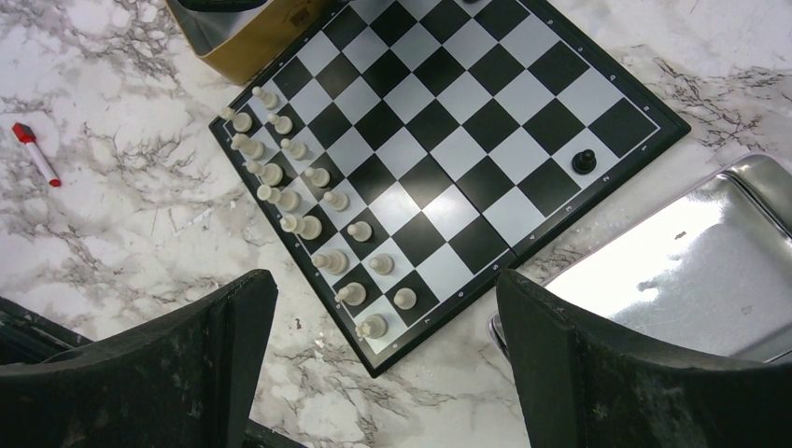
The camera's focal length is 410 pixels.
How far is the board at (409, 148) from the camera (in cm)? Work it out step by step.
Actual size: about 28.2 cm
Opposite edges: (286, 246), (570, 22)
Size in the image = sqrt((570 - 286)^2 + (246 - 22)^2) = 362 px
Distance = focal length * actual size / size in the image = 410 * 28.2 / 362 = 31.9 cm
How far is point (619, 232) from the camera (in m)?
0.279
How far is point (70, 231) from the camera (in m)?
0.448
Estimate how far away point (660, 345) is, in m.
0.078
